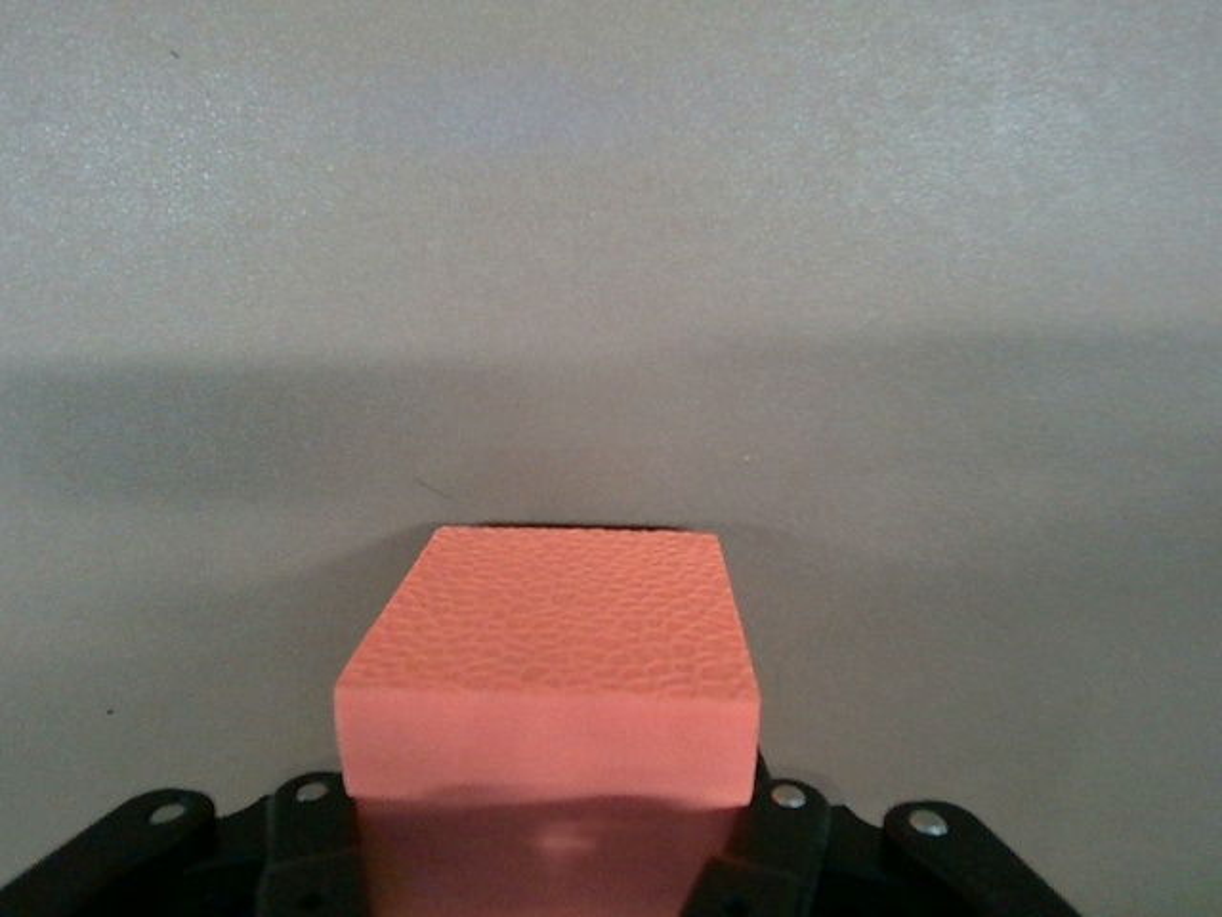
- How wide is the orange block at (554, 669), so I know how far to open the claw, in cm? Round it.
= 6
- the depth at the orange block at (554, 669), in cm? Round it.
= 11
